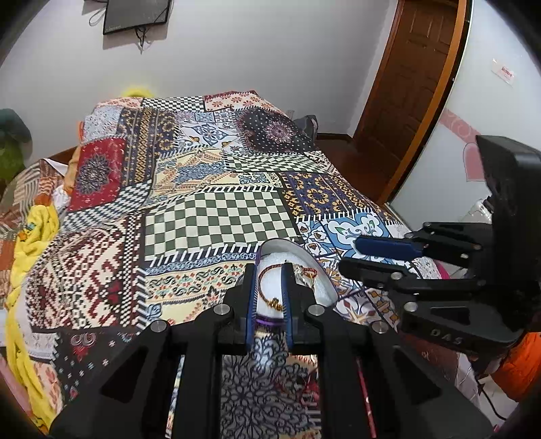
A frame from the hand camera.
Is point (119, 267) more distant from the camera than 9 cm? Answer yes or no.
yes
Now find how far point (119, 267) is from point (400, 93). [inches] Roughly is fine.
85
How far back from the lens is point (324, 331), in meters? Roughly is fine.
0.07
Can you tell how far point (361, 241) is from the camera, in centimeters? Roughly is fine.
16
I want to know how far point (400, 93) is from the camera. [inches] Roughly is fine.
54
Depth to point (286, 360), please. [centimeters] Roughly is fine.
16
